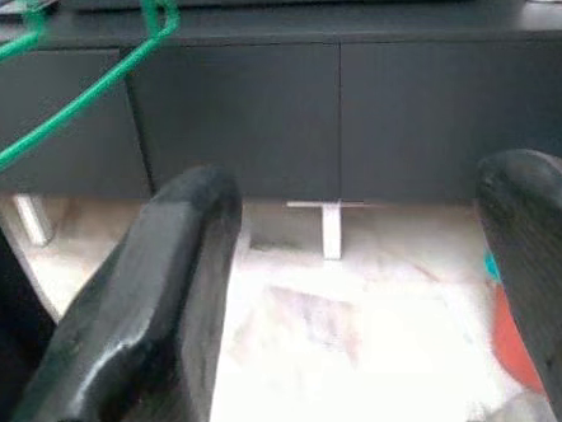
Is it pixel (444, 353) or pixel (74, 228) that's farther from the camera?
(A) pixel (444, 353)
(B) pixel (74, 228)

B

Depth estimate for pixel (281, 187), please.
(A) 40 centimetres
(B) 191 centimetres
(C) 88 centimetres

C

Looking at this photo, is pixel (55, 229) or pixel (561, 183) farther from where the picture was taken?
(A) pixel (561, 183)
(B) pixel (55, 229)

B

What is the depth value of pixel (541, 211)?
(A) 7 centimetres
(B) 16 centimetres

A

